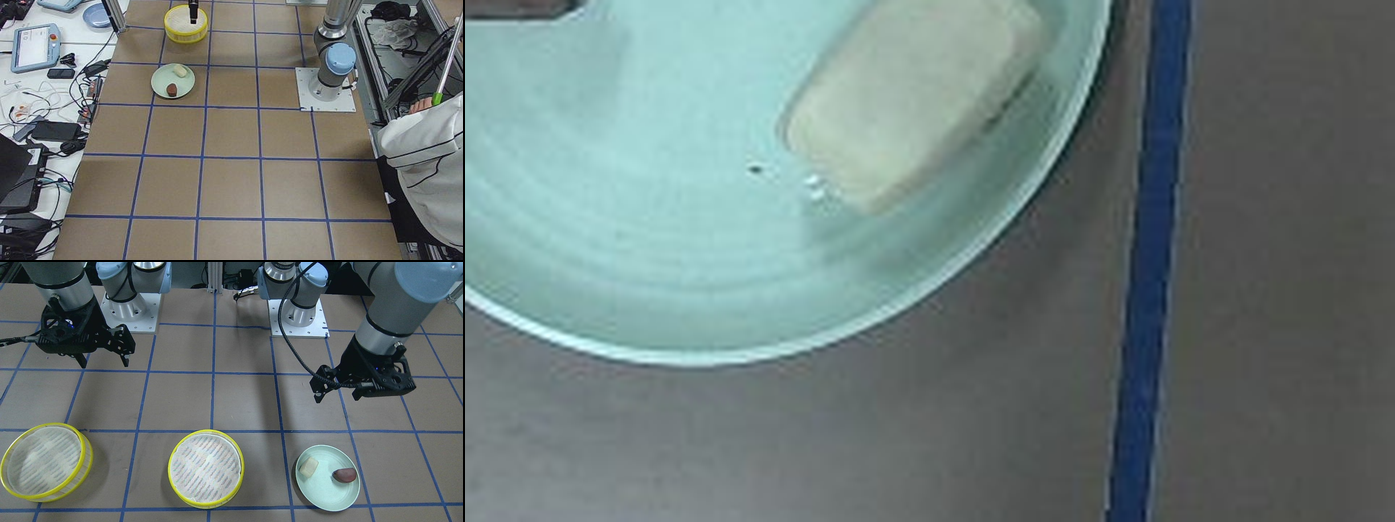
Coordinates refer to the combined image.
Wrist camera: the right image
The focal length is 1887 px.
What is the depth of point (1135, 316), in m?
0.473
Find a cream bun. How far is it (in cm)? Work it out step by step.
Location: (915, 75)
Edges: (854, 22), (973, 141)
Size in pixels = sqrt((973 - 854)^2 + (141 - 22)^2) = 168 px
True size: about 3.8 cm
Distance = focal length * true size / size in pixels = 1887 * 3.8 / 168 = 42.7 cm
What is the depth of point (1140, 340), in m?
0.473
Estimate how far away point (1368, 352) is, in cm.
47.5
